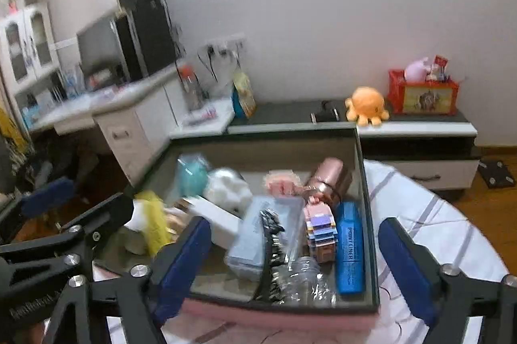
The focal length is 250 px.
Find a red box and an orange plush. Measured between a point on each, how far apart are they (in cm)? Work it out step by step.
Red box: pixel (428, 97), depth ≈ 99.3 cm
Orange plush: pixel (365, 105), depth ≈ 98.6 cm
Offset across the image ≈ 32.5 cm
Depth offset = 99.3 - 98.6 = 0.7 cm
Distance = √(offset across the image² + depth offset²) = √(32.5² + 0.7²) = 32.5 cm
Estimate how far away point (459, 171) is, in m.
0.975
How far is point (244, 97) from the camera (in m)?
1.186
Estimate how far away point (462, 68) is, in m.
1.068
